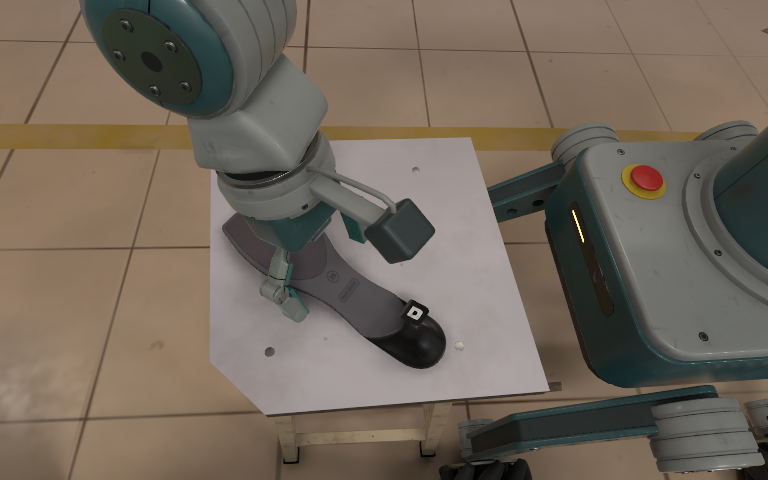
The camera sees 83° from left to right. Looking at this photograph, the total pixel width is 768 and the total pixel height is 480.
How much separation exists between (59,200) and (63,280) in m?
0.20

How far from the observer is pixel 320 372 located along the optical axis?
1.094 ft

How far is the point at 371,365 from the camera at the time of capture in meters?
0.34

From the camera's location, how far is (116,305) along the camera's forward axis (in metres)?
0.84

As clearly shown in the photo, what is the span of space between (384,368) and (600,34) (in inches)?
57.02

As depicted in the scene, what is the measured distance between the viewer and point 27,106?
1.08 meters

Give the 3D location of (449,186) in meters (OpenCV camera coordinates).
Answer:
(0.065, -0.053, 0.431)

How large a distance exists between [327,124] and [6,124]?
2.524ft

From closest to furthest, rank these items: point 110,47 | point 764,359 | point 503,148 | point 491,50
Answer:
1. point 110,47
2. point 764,359
3. point 503,148
4. point 491,50

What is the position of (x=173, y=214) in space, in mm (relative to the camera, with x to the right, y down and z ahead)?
(-460, -56, 952)

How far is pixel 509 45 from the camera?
1.32 meters

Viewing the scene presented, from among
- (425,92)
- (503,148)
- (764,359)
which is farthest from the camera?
(425,92)

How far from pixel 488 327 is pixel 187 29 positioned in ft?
0.97

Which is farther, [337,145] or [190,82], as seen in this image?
[337,145]

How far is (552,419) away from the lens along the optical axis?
48.8 centimetres

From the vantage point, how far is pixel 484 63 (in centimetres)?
126.9

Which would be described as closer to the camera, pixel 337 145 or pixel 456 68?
pixel 337 145

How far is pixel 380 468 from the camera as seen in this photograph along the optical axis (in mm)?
729

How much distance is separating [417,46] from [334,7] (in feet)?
1.00

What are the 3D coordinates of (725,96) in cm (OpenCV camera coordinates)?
(98.7, -41.5, 125.9)

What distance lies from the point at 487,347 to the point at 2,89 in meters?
1.38

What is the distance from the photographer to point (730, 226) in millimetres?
421

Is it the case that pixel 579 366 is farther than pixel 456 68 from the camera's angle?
No
